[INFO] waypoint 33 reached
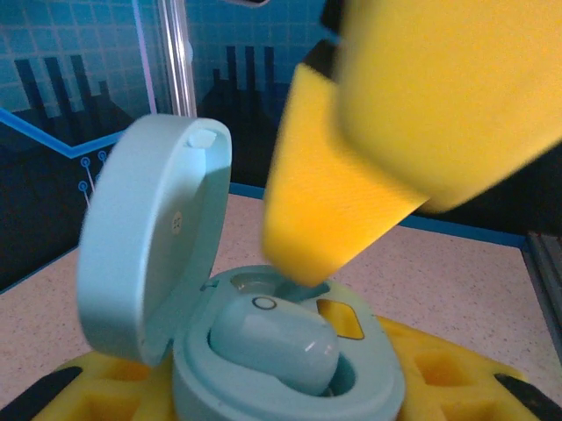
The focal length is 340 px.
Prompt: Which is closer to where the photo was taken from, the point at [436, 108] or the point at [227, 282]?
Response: The point at [436, 108]

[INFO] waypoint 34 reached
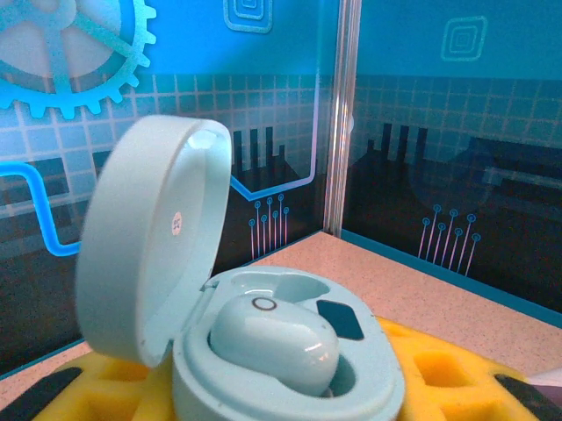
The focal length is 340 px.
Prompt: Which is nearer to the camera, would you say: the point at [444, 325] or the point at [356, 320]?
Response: The point at [356, 320]

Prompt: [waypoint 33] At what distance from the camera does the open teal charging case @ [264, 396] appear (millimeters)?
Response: ~45 mm

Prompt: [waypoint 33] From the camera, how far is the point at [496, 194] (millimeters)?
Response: ~609 mm

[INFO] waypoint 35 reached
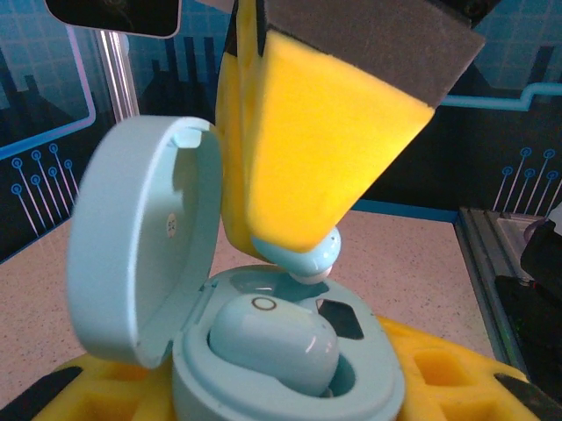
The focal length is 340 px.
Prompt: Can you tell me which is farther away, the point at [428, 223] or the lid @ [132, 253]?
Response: The point at [428, 223]

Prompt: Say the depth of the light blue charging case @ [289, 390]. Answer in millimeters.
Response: ~47 mm

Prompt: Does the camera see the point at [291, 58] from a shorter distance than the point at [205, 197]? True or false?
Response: True

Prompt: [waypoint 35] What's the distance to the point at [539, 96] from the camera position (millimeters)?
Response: ~554 mm

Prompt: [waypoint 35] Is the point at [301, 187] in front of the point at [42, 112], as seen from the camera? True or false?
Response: True

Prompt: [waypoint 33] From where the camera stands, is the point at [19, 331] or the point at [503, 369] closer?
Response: The point at [503, 369]

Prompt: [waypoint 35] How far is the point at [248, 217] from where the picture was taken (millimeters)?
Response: ~67 mm

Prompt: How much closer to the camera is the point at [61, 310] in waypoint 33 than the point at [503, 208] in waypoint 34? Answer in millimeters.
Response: 213 mm

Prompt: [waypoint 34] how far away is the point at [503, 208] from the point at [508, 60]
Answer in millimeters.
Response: ~274 mm

